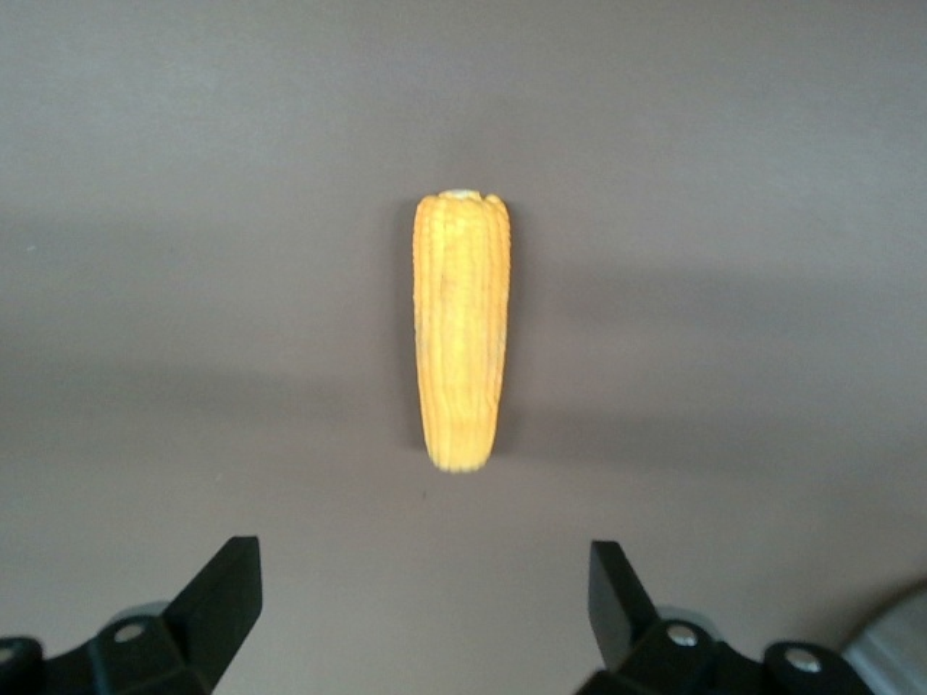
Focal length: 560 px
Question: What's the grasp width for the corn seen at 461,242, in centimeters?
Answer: roughly 4.7 centimeters

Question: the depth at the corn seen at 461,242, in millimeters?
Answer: roughly 276 millimeters

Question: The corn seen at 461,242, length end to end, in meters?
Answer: roughly 0.154 meters

